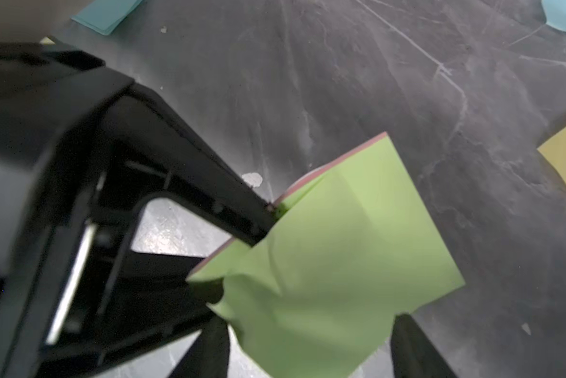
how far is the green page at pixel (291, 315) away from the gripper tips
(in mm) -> ~12 mm.
